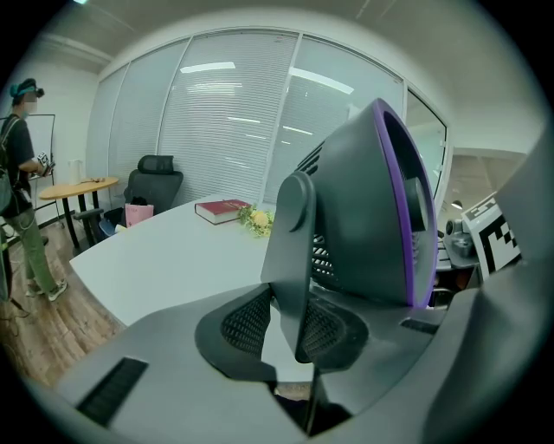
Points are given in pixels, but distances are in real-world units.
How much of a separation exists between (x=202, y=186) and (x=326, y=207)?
1.212 metres

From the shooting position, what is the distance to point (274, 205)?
3.426 feet

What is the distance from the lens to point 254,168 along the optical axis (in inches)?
38.70

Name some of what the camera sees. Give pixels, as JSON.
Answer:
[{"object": "person", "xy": [21, 165]}]

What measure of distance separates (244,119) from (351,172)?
3.736ft

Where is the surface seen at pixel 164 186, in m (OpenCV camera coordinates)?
(-0.922, -0.289, 0.841)

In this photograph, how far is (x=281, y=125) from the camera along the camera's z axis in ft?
2.857

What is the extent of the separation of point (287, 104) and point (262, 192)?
2.400 feet

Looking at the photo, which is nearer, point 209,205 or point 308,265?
point 308,265

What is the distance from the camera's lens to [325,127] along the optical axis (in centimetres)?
86.7

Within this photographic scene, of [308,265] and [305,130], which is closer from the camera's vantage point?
[308,265]

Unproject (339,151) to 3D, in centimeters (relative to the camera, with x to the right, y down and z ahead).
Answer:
(3.8, -4.3, 7.1)

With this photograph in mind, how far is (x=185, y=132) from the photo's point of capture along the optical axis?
2.818 ft

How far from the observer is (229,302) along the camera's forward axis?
0.069 metres

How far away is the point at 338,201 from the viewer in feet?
0.230

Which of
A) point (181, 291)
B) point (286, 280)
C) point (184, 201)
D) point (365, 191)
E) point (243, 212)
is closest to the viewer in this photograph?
point (365, 191)

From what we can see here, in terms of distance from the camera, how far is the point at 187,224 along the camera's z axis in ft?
1.558

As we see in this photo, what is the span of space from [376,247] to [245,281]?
302mm
